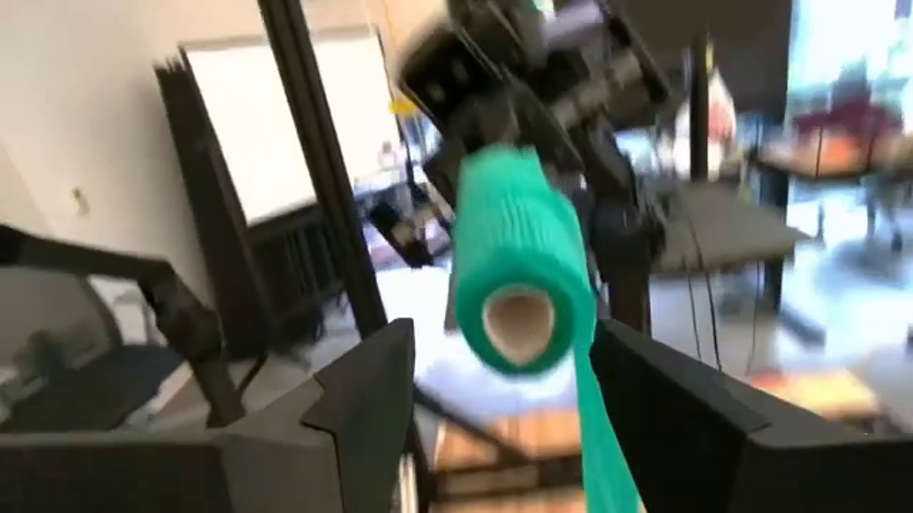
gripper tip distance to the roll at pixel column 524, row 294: 0.014 m
